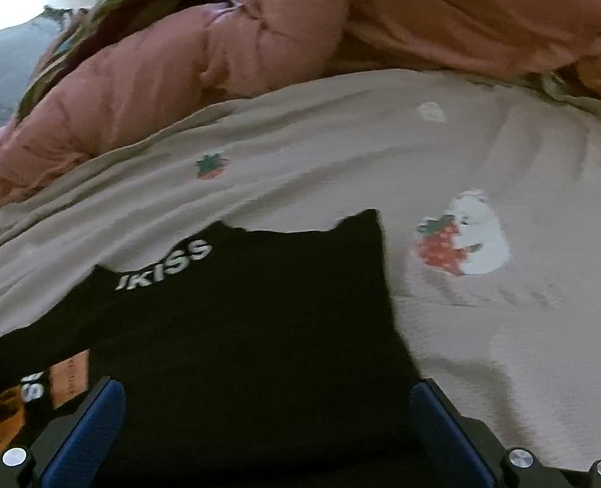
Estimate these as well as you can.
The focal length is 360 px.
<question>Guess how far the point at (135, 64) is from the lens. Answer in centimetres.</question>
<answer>45.3 cm</answer>
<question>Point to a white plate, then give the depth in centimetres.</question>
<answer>not in this picture</answer>
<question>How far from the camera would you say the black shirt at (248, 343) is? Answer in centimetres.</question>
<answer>21.8 cm</answer>
